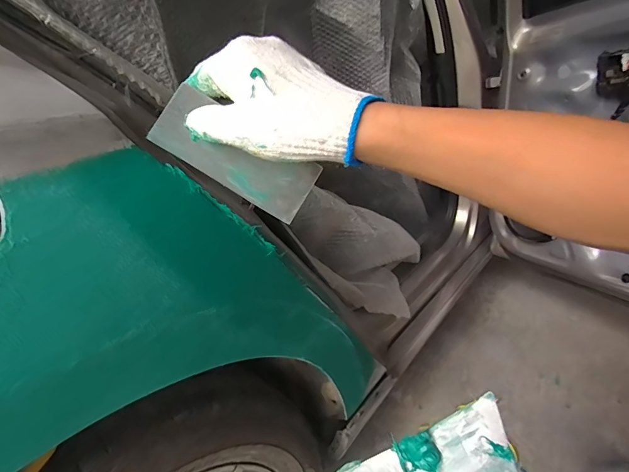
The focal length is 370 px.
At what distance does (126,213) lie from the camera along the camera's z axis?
0.31 meters

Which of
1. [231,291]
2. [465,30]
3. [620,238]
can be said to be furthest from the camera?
[465,30]

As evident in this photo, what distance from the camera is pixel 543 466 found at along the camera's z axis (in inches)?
36.01

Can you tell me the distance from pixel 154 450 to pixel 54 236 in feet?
0.77

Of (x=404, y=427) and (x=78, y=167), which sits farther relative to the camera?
(x=404, y=427)

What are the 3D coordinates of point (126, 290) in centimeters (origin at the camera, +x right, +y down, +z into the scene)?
(-15.3, 4.4, 30.4)

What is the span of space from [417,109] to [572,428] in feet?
3.64

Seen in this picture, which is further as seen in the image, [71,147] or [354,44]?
[354,44]

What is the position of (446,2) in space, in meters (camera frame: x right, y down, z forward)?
(0.357, -0.631, 1.014)

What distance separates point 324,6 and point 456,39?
1.398 feet

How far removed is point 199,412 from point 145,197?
252 mm

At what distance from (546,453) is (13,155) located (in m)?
1.20

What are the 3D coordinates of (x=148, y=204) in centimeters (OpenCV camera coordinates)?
(-14.4, -2.8, 32.5)

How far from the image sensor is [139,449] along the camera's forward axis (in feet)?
1.19

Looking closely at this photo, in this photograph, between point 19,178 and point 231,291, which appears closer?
point 19,178

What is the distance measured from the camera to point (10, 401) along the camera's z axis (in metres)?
0.25

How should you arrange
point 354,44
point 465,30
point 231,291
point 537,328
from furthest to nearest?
1. point 537,328
2. point 465,30
3. point 354,44
4. point 231,291

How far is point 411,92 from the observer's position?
111.7 centimetres

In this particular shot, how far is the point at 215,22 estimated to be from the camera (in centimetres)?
68.8

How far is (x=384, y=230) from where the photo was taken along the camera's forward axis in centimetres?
88.4

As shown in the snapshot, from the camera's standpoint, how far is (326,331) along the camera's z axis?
0.53 m

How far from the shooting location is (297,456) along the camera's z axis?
1.872 feet

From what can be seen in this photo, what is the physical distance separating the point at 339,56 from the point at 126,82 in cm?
64.9
